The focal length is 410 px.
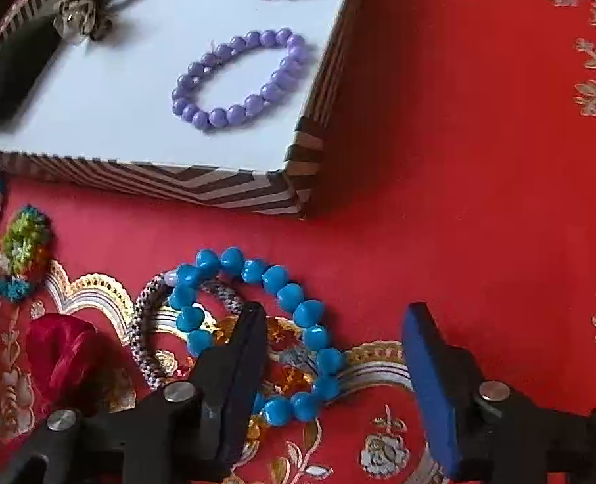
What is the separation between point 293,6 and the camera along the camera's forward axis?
21.0 cm

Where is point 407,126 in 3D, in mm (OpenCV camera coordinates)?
(47, -50, 166)

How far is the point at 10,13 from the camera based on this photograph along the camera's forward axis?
38.0cm

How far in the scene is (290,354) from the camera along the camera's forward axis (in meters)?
0.14

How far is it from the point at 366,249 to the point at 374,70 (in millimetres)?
91

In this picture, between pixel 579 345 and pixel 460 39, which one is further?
pixel 460 39

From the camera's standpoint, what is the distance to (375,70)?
0.594 ft

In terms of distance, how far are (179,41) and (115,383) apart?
0.652 feet

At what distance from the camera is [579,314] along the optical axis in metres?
0.12

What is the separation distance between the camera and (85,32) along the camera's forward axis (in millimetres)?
237

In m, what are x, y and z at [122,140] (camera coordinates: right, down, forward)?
(-0.098, -0.054, 0.204)

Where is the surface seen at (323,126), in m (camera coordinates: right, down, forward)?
(0.010, -0.046, 0.158)

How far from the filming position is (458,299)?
0.446ft

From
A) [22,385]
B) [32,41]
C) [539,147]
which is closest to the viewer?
[539,147]

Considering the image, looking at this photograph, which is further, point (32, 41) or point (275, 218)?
point (32, 41)

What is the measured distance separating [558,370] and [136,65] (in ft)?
0.90

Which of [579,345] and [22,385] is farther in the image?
[22,385]

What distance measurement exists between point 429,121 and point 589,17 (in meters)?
0.13

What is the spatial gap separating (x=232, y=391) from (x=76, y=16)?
0.30 metres

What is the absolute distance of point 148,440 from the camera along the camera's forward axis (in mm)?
66

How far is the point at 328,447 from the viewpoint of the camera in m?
0.13

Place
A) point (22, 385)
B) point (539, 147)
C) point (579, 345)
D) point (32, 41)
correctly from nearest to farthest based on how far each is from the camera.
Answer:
point (579, 345), point (539, 147), point (22, 385), point (32, 41)
